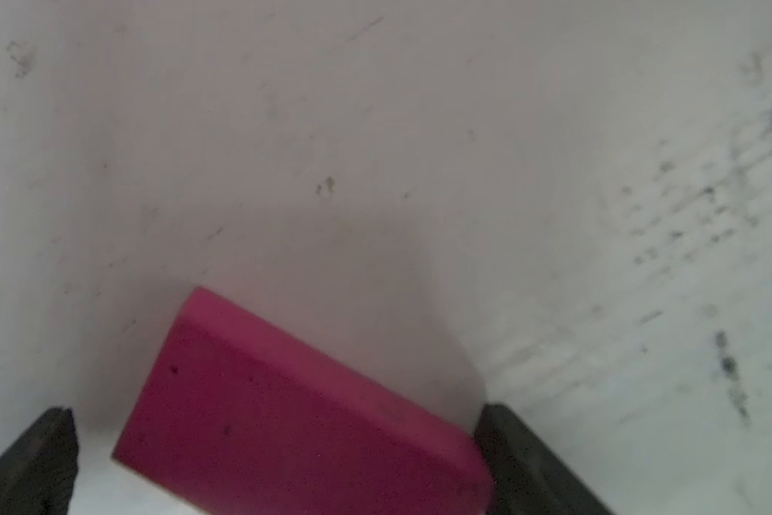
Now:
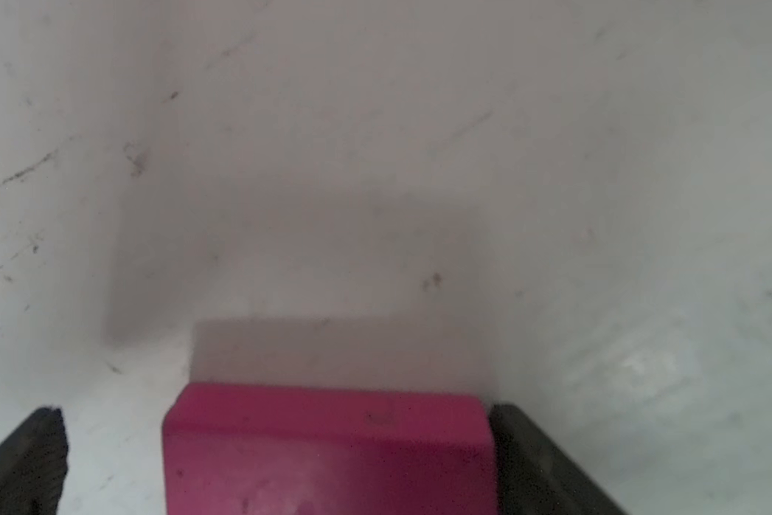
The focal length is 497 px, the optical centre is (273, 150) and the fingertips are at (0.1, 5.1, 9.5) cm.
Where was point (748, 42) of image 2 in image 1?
out of view
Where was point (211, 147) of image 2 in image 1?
[103, 48]
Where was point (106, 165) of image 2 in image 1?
out of view
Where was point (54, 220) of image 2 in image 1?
out of view
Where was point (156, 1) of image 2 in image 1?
out of view
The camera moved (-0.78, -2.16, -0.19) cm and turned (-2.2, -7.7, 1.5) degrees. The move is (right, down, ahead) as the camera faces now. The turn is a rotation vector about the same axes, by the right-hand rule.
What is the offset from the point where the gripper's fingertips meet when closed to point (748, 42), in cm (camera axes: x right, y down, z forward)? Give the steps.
Same point in image 1: out of view, so can't triangulate
Estimated depth: about 8.4 cm
Right of the camera = (x - centre x) * depth / focal length = (748 - 273) * 8.4 / 497 = 8.0 cm
Down from the camera = (y - centre y) * depth / focal length = (42 - 150) * 8.4 / 497 = -1.8 cm
From the fingertips = (right, down, depth) - fingertips = (8.0, -1.8, 8.4) - (0.1, 5.1, 9.5) = (7.9, -6.9, -1.1) cm
Is that point where the fingertips would close? no
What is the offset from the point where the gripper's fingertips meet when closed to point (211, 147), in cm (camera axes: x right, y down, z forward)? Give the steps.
Same point in image 1: (103, 48)
Lens distortion: small
Corrected for the turn = (103, 48) rotated by (2.2, 7.7, -1.5) degrees = (171, 36)
Shift in y = 36 - 147 = -111 px
Pixels from centre = 36 - 150 = -114 px
Depth = (focal length * move down - pixels from centre * move ahead) / shift = (497 * (-2.16) - (-114) * (-0.19)) / (-111) = (-1073.52 - 21.66) / (-111) = -1095.18 / (-111) = 9.9 cm
Right of the camera = (x - centre x) * depth / focal length = (211 - 273) * 9.9 / 497 = -1.2 cm
Down from the camera = (y - centre y) * depth / focal length = (147 - 150) * 9.9 / 497 = -0.1 cm
From the fingertips = (right, down, depth) - fingertips = (-1.2, -0.1, 9.9) - (0.1, 5.1, 9.5) = (-1.3, -5.2, 0.4) cm
Is that point where the fingertips would close? no
